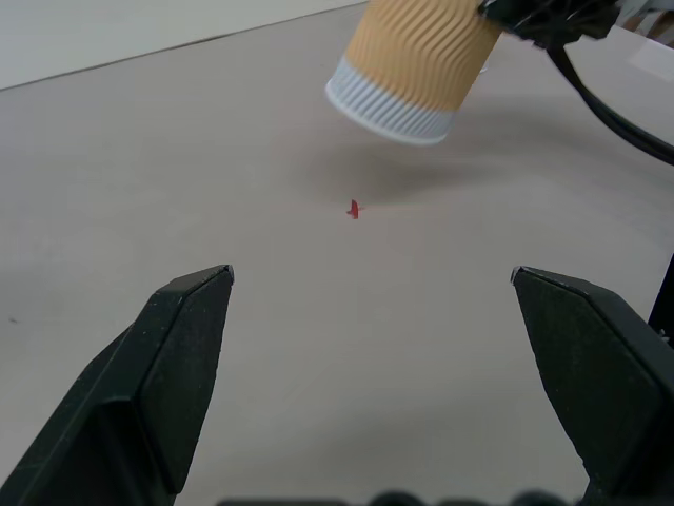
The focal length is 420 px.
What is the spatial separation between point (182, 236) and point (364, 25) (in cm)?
14.2

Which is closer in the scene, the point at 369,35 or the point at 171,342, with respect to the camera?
the point at 171,342

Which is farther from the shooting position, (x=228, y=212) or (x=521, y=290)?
(x=228, y=212)

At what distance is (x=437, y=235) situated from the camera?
0.254 m

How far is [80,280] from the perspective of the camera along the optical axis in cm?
19.3

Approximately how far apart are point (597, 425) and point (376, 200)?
204 millimetres

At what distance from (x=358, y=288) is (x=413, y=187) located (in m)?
0.094

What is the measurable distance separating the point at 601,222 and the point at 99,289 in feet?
1.039

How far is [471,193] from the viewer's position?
0.286 metres

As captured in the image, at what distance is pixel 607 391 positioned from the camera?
68mm

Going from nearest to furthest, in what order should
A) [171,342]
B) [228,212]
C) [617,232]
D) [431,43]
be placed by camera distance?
[171,342]
[431,43]
[228,212]
[617,232]

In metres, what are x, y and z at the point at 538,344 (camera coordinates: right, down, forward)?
(0.042, 0.019, 0.090)

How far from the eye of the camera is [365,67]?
210mm

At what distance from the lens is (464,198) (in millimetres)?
281

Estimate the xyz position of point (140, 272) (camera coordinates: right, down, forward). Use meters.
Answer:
(-0.097, 0.009, 0.201)

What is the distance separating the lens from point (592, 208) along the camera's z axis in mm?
304

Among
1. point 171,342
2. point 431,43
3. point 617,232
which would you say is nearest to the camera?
point 171,342

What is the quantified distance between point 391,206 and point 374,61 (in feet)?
0.286

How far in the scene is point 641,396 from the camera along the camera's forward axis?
0.061 m

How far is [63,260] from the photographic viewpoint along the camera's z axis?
0.198 metres

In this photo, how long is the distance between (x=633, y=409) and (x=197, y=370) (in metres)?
0.072

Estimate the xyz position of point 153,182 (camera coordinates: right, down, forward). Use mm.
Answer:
(-108, -41, 238)

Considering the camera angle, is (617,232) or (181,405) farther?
(617,232)
